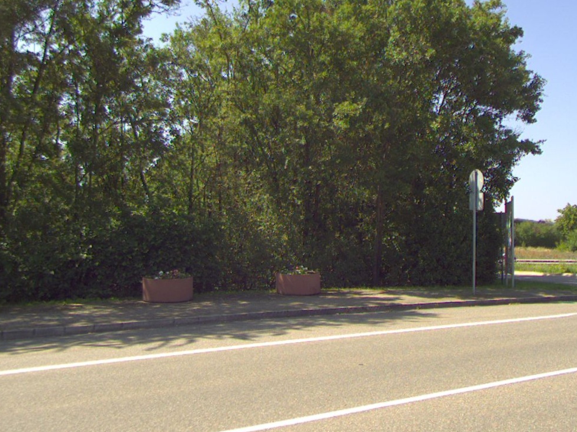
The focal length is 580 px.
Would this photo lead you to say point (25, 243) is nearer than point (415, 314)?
No

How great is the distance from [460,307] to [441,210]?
7.28 meters

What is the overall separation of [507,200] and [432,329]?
11006 mm

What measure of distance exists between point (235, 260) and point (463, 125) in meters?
8.36

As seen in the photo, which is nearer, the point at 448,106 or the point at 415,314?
the point at 415,314

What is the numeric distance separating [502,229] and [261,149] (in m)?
8.83

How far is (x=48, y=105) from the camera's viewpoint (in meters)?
14.6

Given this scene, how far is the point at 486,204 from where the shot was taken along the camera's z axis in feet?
68.3

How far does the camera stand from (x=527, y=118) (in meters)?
23.6

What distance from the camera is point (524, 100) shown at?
2241cm

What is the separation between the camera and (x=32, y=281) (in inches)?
531

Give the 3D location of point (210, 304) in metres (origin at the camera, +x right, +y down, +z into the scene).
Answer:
(-1.64, 1.78, 12.21)

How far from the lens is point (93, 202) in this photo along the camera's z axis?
14389 mm

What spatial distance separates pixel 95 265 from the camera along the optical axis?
13.9m

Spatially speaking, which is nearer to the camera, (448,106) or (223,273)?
(223,273)

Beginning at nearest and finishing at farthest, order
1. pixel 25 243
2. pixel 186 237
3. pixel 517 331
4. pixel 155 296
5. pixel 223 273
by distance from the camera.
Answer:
pixel 517 331
pixel 155 296
pixel 25 243
pixel 186 237
pixel 223 273

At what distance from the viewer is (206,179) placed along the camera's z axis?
16232 millimetres

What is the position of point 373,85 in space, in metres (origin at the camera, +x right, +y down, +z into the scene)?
(2.34, -3.49, 16.26)

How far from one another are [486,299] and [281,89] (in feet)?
28.1

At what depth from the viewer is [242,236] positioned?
57.5 feet

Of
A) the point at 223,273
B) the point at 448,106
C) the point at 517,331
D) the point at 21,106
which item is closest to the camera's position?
the point at 517,331

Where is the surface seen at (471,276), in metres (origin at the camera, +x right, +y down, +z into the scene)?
(6.19, 2.00, 20.03)

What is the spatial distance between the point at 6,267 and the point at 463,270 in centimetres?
1384
